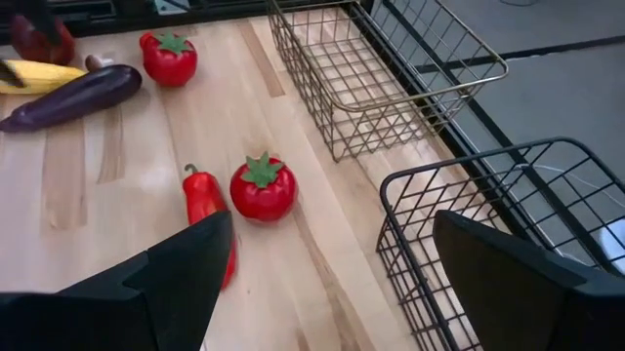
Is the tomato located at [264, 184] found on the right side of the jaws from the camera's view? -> No.
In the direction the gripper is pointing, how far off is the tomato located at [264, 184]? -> 18.6 cm.
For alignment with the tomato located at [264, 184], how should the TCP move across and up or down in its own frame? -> Left 5.5 cm, then down 6.2 cm.
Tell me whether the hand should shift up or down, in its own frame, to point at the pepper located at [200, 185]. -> Down.
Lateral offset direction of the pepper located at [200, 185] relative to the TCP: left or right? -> Left.
